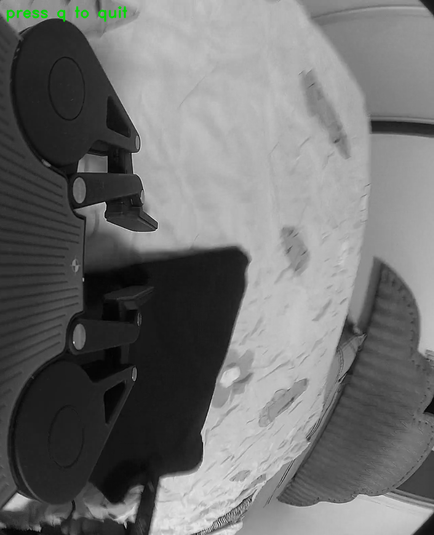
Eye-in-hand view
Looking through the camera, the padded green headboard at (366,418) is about 101.8 centimeters away.
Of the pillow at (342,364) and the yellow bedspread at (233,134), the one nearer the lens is the yellow bedspread.
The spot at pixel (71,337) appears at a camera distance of 5.8 centimeters.
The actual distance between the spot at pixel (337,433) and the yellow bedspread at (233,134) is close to 168.1 centimeters.
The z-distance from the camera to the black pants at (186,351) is 22.1 centimeters.
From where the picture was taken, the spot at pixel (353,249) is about 55.4 centimeters away.
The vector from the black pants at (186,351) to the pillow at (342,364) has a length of 101.4 centimeters.
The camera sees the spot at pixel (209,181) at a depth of 22.3 centimeters.
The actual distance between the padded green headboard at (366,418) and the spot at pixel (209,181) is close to 154.1 centimeters.
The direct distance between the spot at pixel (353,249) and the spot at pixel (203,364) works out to 51.4 centimeters.
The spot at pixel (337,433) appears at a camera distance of 114.0 centimeters.
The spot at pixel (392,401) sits 92.3 centimeters from the camera.
